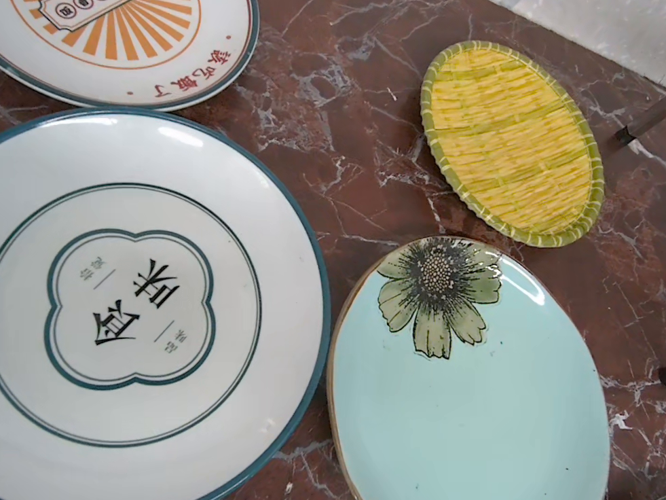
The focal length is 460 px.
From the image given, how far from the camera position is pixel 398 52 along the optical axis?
395 mm

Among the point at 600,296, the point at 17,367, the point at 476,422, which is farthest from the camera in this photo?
the point at 600,296

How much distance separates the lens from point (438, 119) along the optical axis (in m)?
0.355

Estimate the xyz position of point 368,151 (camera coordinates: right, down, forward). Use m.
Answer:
(0.027, -0.067, 0.345)

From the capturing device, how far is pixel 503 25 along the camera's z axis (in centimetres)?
46.6

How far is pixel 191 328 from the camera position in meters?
0.246

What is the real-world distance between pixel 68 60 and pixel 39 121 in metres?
0.057

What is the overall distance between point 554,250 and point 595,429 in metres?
0.137

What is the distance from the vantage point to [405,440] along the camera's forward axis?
26.3 cm

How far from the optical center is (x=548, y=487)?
0.925ft

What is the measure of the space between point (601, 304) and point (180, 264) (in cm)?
33.1

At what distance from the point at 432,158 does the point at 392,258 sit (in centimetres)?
11.2

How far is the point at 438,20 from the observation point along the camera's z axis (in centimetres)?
43.1

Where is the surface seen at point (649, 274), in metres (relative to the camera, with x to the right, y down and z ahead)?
(0.287, 0.022, 0.410)

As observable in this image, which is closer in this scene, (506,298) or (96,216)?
(96,216)

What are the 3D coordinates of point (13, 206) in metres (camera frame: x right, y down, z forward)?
(-0.159, -0.019, 0.231)

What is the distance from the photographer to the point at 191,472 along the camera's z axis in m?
0.210

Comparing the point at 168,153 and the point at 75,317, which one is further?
the point at 168,153

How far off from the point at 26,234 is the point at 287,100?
0.184m

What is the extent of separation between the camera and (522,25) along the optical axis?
479 mm

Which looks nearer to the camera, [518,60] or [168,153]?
[168,153]

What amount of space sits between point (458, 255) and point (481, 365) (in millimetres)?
71

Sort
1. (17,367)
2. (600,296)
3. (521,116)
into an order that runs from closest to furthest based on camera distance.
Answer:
(17,367), (600,296), (521,116)
